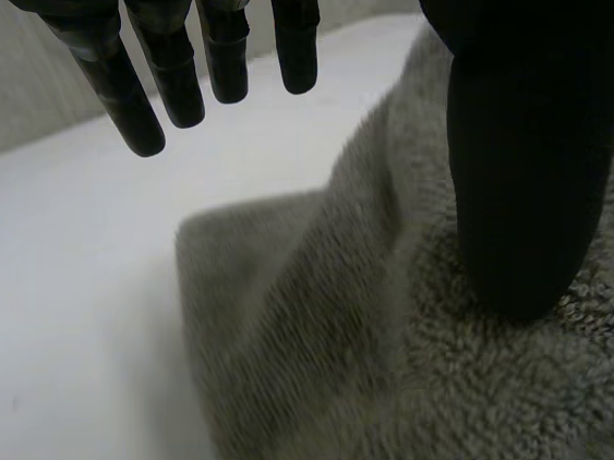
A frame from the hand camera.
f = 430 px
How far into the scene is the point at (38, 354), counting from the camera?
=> 24.0cm
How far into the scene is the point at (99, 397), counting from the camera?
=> 20.7cm
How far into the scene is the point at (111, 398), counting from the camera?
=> 20.6cm
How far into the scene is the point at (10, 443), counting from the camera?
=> 19.4cm
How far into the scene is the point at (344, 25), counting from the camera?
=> 88.4cm
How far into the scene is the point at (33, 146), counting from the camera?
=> 59.6cm
